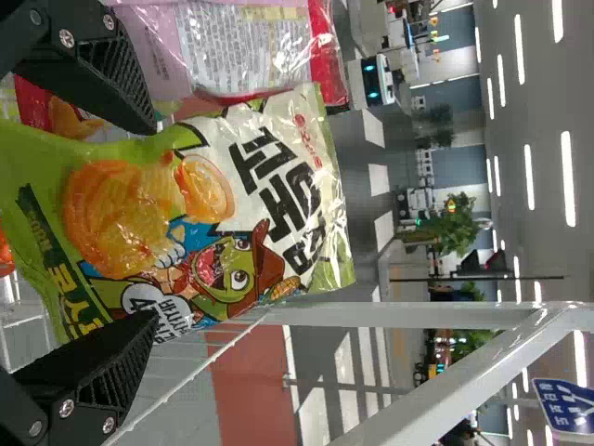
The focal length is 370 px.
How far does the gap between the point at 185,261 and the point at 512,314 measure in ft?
0.728

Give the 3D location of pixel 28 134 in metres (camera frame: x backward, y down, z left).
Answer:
(-0.202, -0.048, 0.152)

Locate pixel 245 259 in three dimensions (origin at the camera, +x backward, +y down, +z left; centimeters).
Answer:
(-24.2, 2.6, 3.7)

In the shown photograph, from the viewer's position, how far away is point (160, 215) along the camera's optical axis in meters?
0.213

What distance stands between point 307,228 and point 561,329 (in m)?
0.174

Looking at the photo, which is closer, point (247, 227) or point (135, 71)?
point (135, 71)

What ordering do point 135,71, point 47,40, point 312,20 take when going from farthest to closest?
point 312,20, point 135,71, point 47,40

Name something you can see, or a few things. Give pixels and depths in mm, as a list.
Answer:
- Gkobukchip bag (237,177): 240 mm

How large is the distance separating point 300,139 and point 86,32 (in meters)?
0.168

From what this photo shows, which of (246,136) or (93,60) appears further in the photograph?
(246,136)

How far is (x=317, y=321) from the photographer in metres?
0.302

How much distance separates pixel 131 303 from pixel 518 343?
0.219 meters

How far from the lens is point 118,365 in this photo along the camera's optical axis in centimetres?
10.9

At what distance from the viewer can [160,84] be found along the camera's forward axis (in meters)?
0.243

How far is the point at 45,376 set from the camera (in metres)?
0.095

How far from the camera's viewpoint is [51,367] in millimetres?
100

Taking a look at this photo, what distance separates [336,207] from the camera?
30.0 cm

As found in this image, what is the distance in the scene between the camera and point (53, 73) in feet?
0.416
